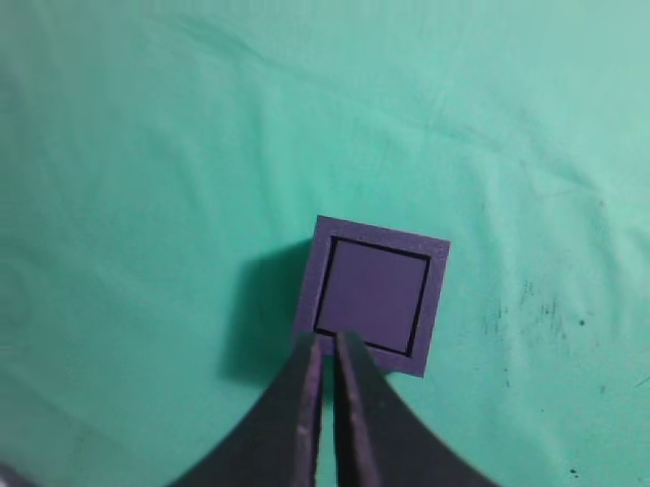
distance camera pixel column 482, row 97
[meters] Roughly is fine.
approx. 0.37 m

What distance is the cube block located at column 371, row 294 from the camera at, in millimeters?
approx. 296 mm

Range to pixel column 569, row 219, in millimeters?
approx. 354 mm

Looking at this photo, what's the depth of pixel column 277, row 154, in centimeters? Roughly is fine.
approx. 39 cm

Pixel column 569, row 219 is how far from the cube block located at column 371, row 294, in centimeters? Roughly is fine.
approx. 16 cm

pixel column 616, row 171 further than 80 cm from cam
no

